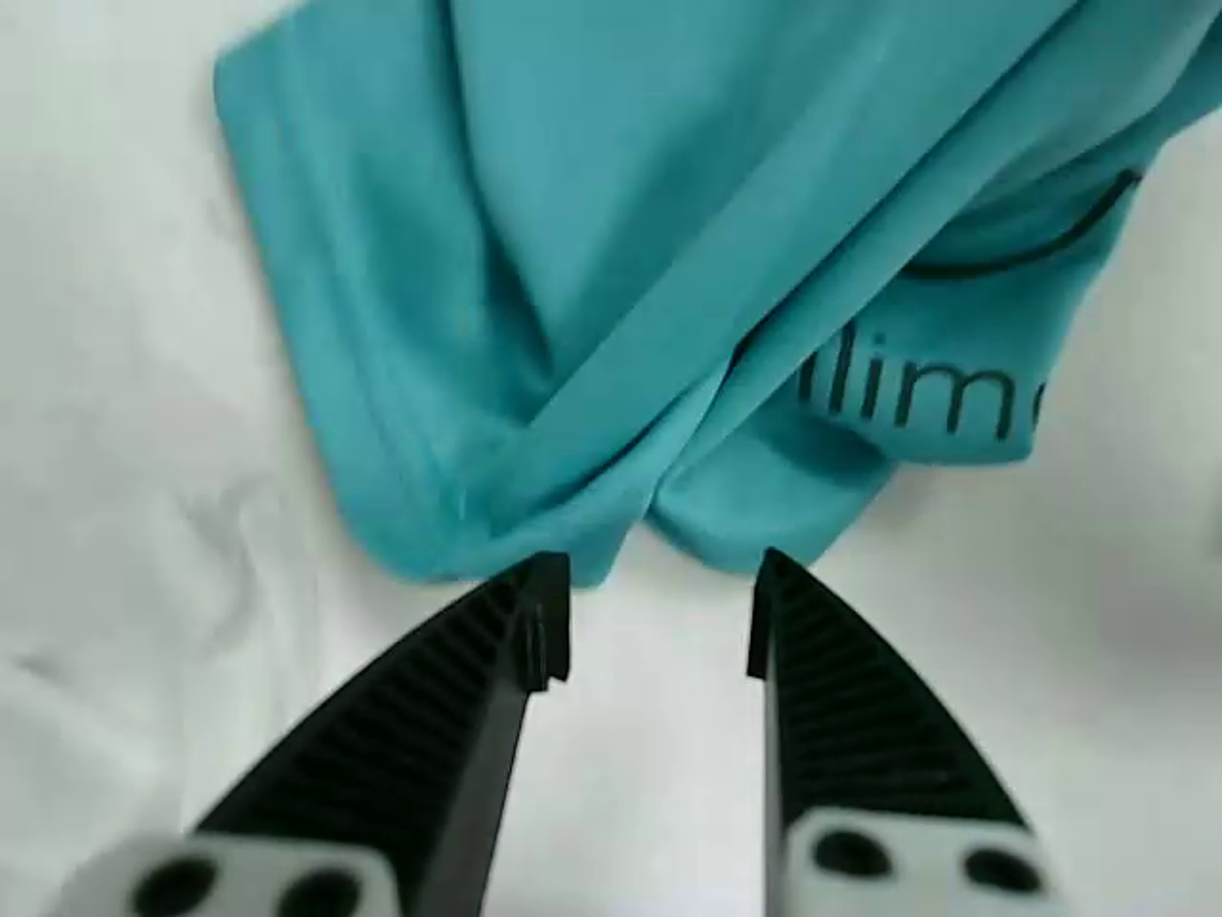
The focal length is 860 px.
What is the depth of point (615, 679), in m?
0.20
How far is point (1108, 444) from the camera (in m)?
0.19
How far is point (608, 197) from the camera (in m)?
0.18
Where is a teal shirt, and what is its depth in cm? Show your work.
Pixel: (629, 251)
Edges: (272, 294), (1085, 294)
Size in the image = 1085 - 272 = 813 px
Real size: about 17.4 cm
Distance = focal length * real size / size in the image = 860 * 17.4 / 813 = 18.4 cm
